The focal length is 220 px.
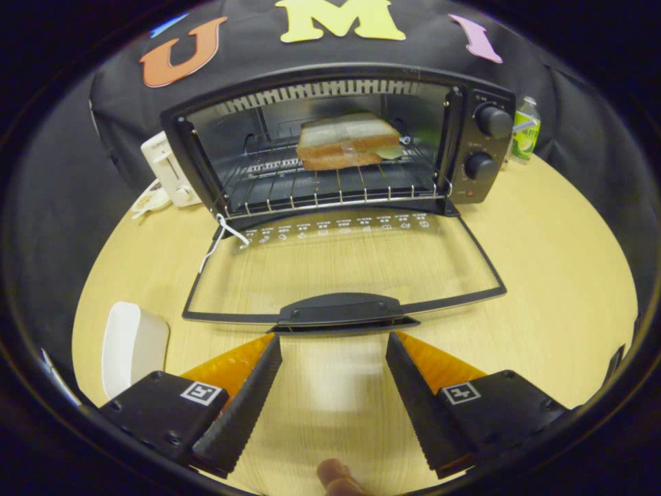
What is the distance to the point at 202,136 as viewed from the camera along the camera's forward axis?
6.54 inches

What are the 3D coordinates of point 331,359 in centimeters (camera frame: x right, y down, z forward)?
(0.0, 9.8, 15.1)

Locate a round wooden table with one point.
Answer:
(564, 275)

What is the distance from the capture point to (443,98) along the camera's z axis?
0.135m

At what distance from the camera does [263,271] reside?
0.219m

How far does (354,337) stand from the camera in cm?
16.4

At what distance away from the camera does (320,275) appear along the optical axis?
209 mm

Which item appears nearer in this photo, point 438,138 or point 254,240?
point 438,138

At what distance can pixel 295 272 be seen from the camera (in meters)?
0.214

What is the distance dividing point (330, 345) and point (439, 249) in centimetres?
15.6

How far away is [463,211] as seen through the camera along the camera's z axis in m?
0.252

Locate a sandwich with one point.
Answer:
(347, 141)

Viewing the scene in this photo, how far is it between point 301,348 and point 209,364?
0.274ft

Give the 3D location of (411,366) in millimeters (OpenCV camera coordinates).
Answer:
(41, 70, 93)

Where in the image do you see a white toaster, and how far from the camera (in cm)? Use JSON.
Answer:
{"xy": [168, 169], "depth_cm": 26.5}

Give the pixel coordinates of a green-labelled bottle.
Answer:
[526, 131]

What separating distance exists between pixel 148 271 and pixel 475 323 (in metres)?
0.402

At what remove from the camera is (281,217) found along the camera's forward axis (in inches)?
9.59

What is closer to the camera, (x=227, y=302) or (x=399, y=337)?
(x=399, y=337)

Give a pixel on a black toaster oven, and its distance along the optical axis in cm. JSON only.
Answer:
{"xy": [481, 148], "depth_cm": 16.3}

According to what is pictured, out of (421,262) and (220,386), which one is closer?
(220,386)

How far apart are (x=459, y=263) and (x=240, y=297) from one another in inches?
8.76

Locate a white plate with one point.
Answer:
(130, 348)
